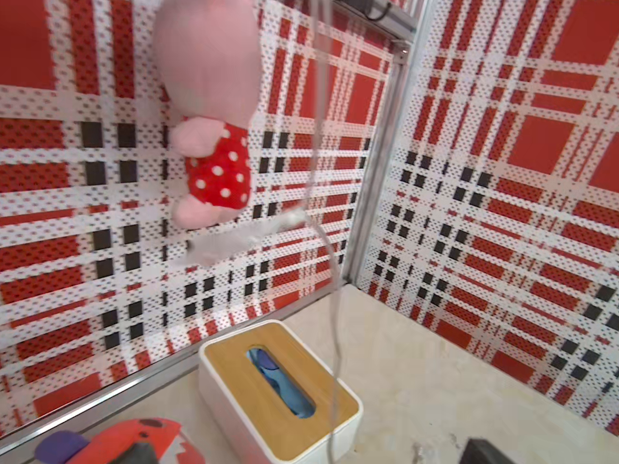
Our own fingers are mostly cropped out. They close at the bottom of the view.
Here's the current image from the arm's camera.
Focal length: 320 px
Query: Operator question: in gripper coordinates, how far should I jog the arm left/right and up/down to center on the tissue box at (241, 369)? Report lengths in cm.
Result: Left: 7.7 centimeters and down: 17.5 centimeters
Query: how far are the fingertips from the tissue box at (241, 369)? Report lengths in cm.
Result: About 29.8 centimeters
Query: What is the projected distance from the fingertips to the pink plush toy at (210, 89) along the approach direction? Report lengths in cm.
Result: About 22.4 centimeters
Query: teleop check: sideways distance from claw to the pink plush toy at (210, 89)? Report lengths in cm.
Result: Left: 7.5 centimeters
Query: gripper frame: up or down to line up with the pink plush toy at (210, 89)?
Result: Up
